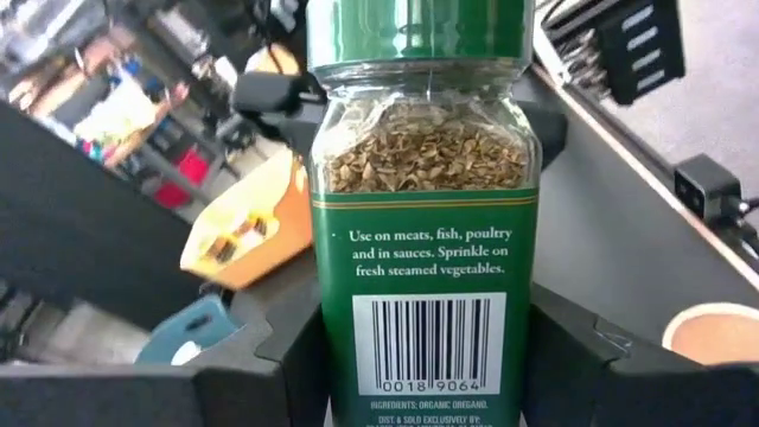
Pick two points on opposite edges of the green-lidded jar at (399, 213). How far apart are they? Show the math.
Actual size ≈ 4.2 cm
Opposite edges: (313, 214), (536, 212)
Size in pixels = √((536 − 313)² + (214 − 212)²) = 223 px
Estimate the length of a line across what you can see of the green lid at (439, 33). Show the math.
Actual size ≈ 4.2 cm
Opposite edges: (308, 33), (530, 33)
Size in pixels = 530 − 308 = 222 px
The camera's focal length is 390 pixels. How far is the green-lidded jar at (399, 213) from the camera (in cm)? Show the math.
Distance = focal length × actual size / size in pixels = 390 × 4.2 / 223 = 7.3 cm
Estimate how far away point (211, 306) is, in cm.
57.8
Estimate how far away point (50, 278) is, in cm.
148.5
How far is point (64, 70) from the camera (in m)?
3.955
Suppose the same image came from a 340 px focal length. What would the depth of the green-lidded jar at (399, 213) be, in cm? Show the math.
Distance = focal length × actual size / size in pixels = 340 × 4.2 / 223 = 6.4 cm
